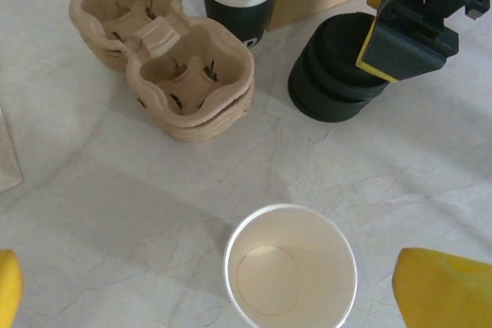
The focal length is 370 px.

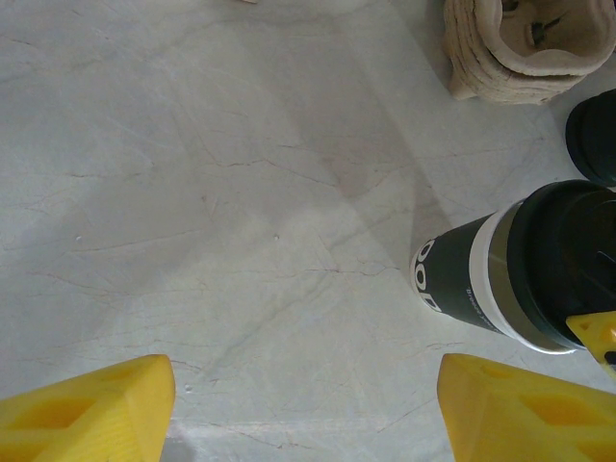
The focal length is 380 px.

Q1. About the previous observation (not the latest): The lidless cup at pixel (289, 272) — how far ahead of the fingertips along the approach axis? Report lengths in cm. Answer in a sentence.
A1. Along the tool axis, the lidless cup at pixel (289, 272) sits beyond the tool tip by 18.2cm.

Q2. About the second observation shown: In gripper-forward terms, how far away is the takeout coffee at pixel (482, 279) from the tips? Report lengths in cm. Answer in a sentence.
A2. The fingertips would come level with the takeout coffee at pixel (482, 279) after a forward move of 10.3cm.

